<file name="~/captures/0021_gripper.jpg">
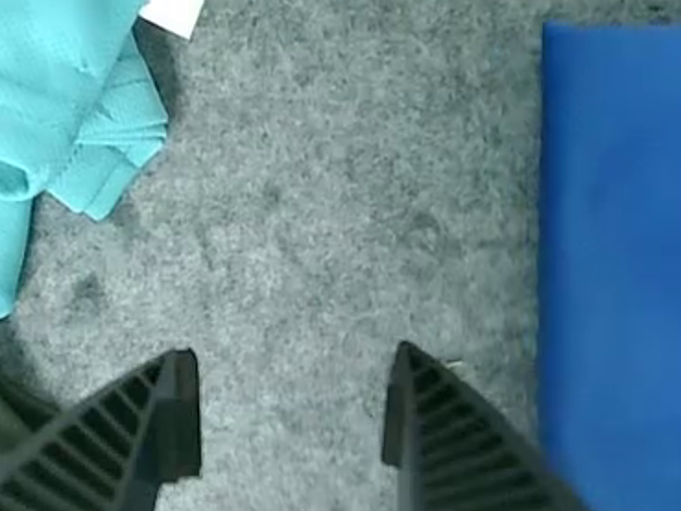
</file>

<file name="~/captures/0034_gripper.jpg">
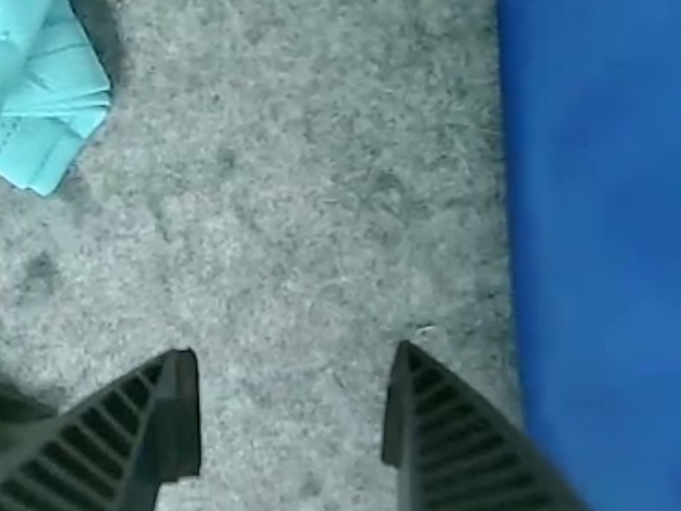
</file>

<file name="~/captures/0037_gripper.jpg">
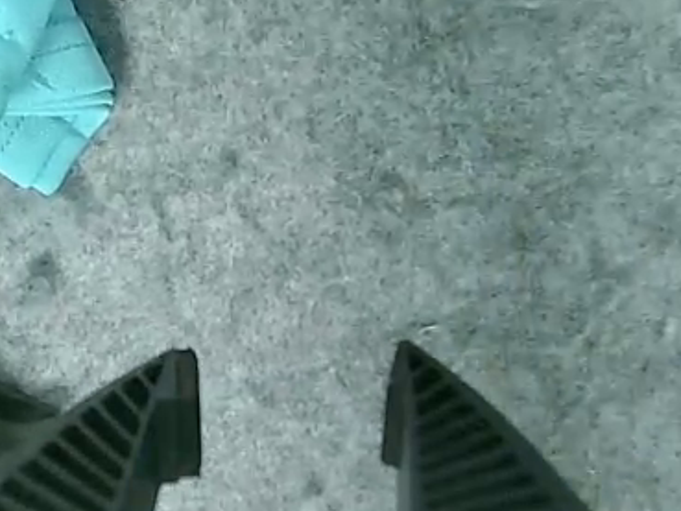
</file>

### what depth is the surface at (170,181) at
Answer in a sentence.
The range from the camera to the surface at (170,181) is 22.4 centimetres.

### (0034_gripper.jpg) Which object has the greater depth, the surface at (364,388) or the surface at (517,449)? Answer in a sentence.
Of the pair the surface at (364,388) and the surface at (517,449), the one farther out is the surface at (364,388).

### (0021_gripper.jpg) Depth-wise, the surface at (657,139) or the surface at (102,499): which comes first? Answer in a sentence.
Comparing the surface at (657,139) and the surface at (102,499), the smaller distance from the camera belongs to the surface at (102,499).

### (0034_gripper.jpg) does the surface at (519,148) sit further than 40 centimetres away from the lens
no

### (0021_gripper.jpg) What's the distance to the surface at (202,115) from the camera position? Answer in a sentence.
Looking through the camera, the surface at (202,115) is about 23.2 centimetres away.

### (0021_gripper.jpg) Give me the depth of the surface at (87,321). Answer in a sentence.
The distance between the lens and the surface at (87,321) is 24.0 centimetres.

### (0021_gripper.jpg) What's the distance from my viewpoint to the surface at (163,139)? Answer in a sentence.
The range from the camera to the surface at (163,139) is 23.1 centimetres.

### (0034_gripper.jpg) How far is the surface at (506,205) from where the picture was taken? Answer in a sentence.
The camera sees the surface at (506,205) at a depth of 23.4 centimetres.

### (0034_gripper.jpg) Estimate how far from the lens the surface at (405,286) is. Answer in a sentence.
The camera sees the surface at (405,286) at a depth of 23.7 centimetres.

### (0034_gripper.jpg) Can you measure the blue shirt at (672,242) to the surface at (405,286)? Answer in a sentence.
Taking depth into account, the blue shirt at (672,242) and the surface at (405,286) are 7.2 centimetres apart.

